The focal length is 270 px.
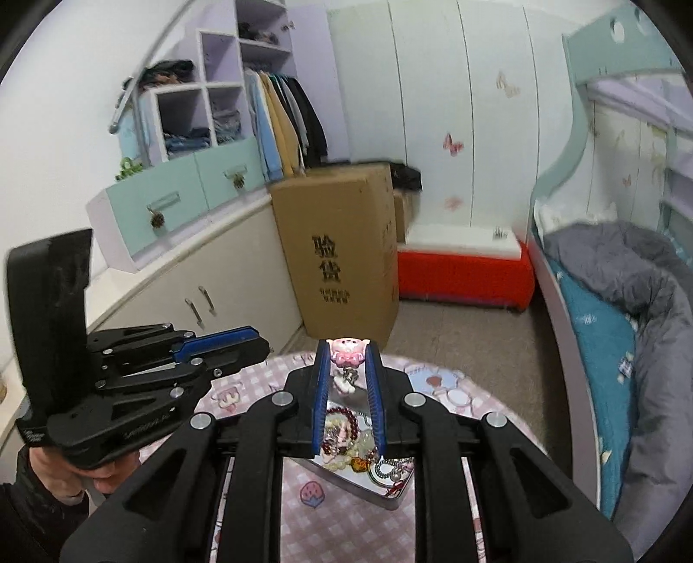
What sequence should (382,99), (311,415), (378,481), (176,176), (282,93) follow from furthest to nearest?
(382,99), (282,93), (176,176), (378,481), (311,415)

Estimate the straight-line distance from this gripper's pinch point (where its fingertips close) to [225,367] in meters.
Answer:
0.072

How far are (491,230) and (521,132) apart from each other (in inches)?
24.73

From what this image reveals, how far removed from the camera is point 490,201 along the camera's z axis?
137.4cm

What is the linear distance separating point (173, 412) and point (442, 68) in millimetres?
1670

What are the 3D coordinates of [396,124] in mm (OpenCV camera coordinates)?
(291, -910, 1335)

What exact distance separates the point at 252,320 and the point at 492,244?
1.236m

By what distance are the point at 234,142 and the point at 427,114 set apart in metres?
1.033

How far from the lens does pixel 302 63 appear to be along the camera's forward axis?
3.897ft

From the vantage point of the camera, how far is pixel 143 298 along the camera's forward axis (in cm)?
61.1

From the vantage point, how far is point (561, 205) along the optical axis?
44.94 inches

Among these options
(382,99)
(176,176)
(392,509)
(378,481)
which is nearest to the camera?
(392,509)

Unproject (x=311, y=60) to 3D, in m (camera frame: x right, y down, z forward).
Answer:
(-0.201, -1.305, 1.168)

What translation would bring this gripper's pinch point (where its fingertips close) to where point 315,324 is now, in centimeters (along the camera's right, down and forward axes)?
(-16.0, 18.6, 126.5)

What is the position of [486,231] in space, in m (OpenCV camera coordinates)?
(0.824, -0.295, 1.395)

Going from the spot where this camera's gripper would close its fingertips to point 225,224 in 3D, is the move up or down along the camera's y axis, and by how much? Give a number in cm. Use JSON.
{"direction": "up", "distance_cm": 25.1}

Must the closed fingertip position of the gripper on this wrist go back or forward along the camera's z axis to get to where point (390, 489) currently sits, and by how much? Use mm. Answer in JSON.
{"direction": "forward", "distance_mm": 80}

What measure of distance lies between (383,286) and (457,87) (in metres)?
1.176

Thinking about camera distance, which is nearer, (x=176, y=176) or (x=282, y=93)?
(x=176, y=176)

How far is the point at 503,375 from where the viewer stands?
103.0cm

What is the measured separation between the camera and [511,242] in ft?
4.078

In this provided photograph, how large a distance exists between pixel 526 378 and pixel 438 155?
1.270 metres

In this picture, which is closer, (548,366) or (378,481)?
(378,481)

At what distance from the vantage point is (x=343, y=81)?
1.266 meters

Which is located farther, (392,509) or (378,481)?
(378,481)

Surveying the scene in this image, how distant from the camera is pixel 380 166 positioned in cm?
107.7

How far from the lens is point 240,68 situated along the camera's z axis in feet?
2.851
